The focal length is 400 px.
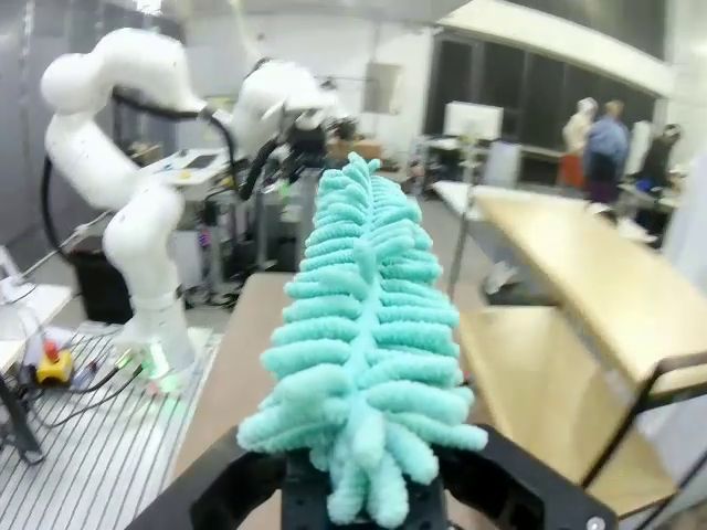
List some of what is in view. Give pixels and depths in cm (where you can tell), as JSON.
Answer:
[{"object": "duster", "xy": [365, 332]}, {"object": "shelf", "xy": [541, 364], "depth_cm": 48.9}]

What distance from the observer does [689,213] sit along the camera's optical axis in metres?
0.53

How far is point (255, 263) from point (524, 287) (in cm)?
162.0

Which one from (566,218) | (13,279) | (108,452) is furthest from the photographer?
(13,279)

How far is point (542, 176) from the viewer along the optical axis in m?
5.91

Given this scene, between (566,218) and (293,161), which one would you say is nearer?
(566,218)

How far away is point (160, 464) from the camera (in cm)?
62.5

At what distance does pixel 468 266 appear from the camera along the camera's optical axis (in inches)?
123.66

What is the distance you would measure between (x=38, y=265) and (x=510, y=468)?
4.13m

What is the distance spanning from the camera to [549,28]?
14.526 feet

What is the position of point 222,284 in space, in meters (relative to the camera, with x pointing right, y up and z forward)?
(-0.838, -0.066, 2.436)

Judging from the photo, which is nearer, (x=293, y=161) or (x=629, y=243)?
(x=629, y=243)

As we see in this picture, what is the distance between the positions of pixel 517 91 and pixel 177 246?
534.9 centimetres

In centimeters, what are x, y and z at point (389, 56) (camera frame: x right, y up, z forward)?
(50.4, 315.5, 519.5)

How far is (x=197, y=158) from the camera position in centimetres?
276.0

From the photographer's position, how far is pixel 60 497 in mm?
494

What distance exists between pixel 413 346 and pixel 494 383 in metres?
0.40

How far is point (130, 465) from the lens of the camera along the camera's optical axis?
604 mm
